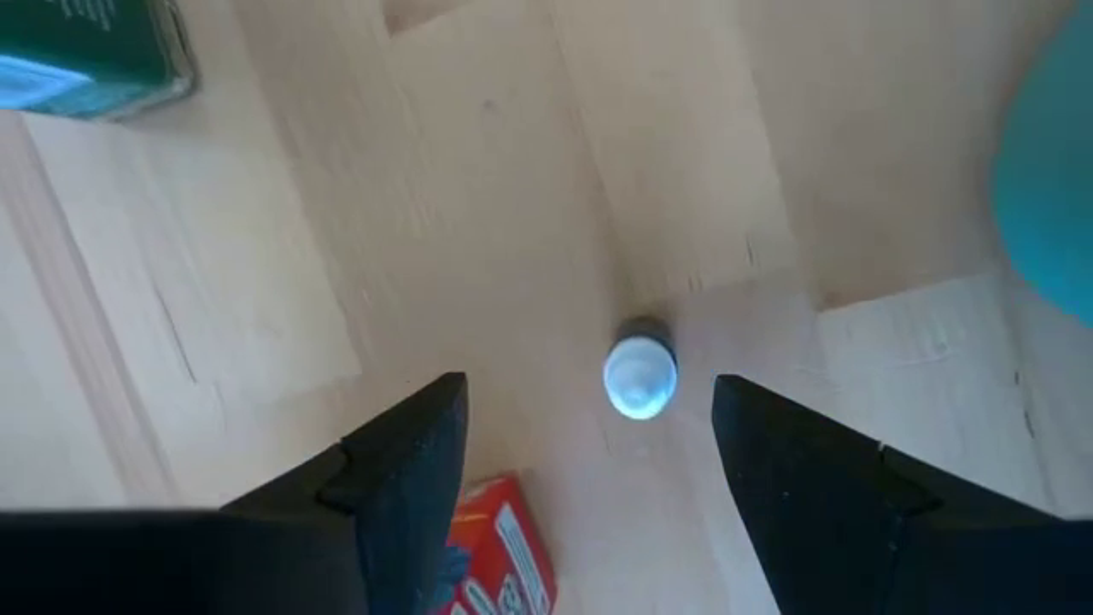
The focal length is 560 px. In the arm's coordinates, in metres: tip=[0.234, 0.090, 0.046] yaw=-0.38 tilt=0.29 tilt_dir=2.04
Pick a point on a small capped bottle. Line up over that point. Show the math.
Small capped bottle: pixel (641, 376)
Going straight down, the gripper lands at: (612, 361)
Gap right in the image: about 0.007 m
Gap up in the image: about -0.002 m
Image right, in the arm's axes = (cos(yaw), sin(yaw)) = (cos(-0.38), sin(-0.38)) = (0.929, -0.371)
Image up, in the arm's axes = (-sin(yaw), cos(yaw)) = (0.371, 0.929)
Move = gap right * image right + gap up * image up = 0.007 * (0.929, -0.371) + (-0.002) * (0.371, 0.929) = (0.006, -0.004) m
Goal = tip + move = (0.234, 0.090) + (0.006, -0.004) = (0.240, 0.086) m
Length of the move = sqrt(0.006^2 + (-0.004)^2) = 0.007 m
Lined up already (within 0.02 m)? 0.007 < 0.02, so yes
